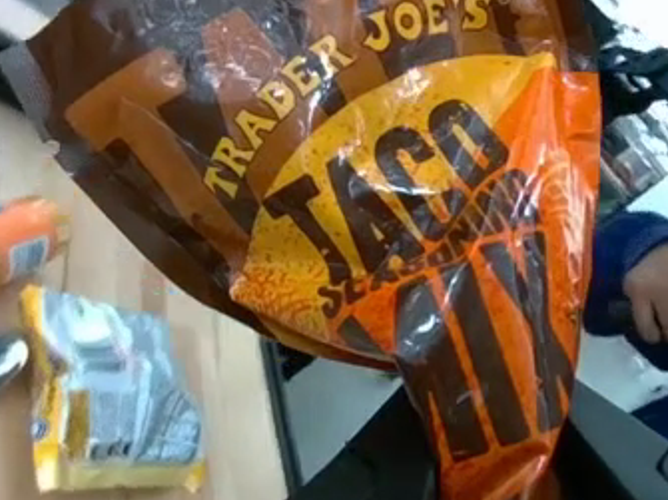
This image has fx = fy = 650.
From this vantage point, how far off is the spot at pixel (62, 34) in m? Answer in JSON.
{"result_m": 0.091}

Find the distance between the brown-and-orange taco seasoning packet seen at (383, 172) and the camera. Give it in m. Answer in JSON.
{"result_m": 0.080}

Is the spot at pixel (491, 214) or the spot at pixel (42, 299) the nearer one? Answer in JSON.
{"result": "spot at pixel (491, 214)"}

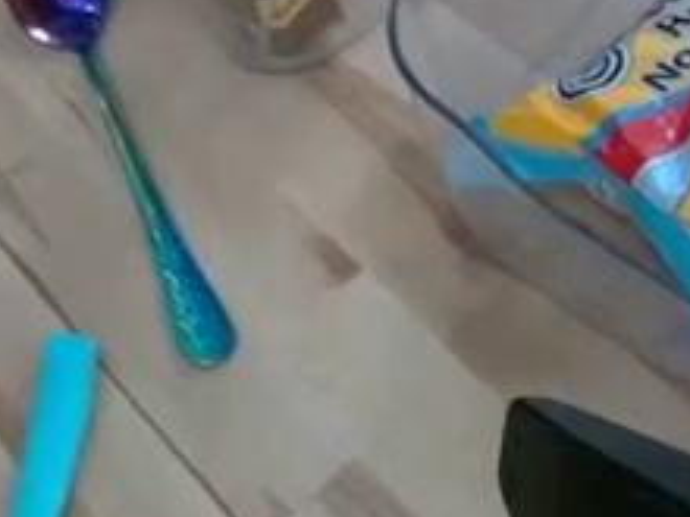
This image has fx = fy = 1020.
From this vantage point, how far off is the spot at pixel (641, 255) in m? Answer in JSON.
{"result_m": 0.287}

Find the distance between the spot at pixel (148, 173) and the camera. Give it in m. Answer in JSON.
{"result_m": 0.367}

Is the spot at pixel (679, 252) or the spot at pixel (142, 61) the nearer one? Answer in JSON.
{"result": "spot at pixel (679, 252)"}

